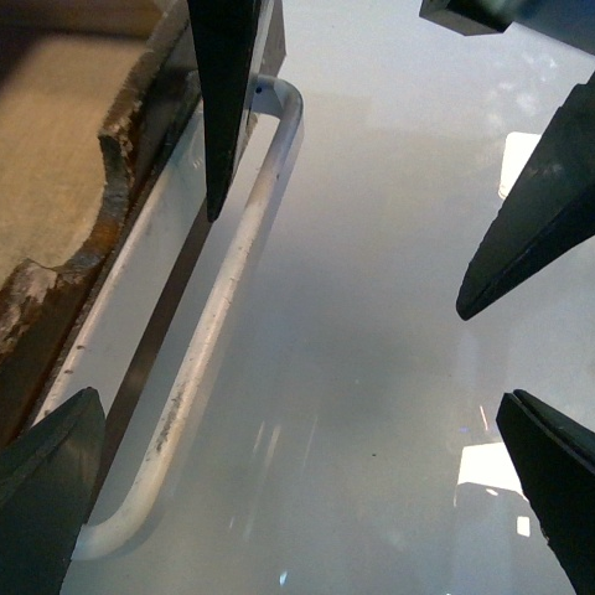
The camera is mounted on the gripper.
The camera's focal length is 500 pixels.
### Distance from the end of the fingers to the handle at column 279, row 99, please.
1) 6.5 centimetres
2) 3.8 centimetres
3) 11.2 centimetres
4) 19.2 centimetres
3

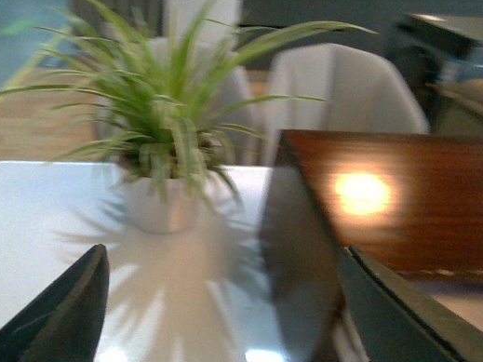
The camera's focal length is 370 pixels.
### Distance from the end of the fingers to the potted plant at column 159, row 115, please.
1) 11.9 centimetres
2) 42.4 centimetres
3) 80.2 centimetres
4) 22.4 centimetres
2

